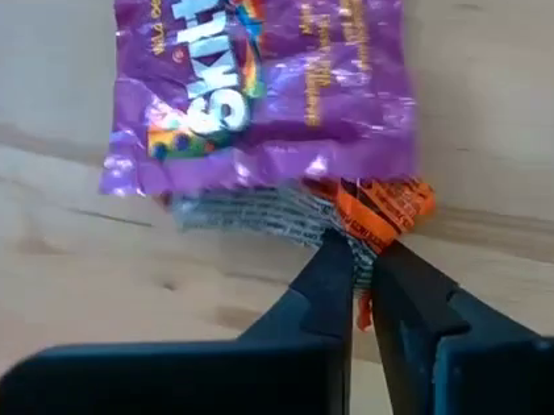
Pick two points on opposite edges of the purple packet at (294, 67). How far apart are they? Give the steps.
Physical size ≈ 7.2 cm
Edges: (117, 67), (404, 67)
Size in pixels = 404 - 117 = 287 px
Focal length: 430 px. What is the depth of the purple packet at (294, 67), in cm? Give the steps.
Depth = focal length · physical size / size in pixels = 430 · 7.2 / 287 = 10.8 cm
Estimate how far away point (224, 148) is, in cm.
10.3
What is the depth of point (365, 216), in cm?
10.4
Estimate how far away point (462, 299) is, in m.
0.071
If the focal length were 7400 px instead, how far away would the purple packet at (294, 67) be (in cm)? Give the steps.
Depth = focal length · physical size / size in pixels = 7400 · 7.2 / 287 = 185.6 cm
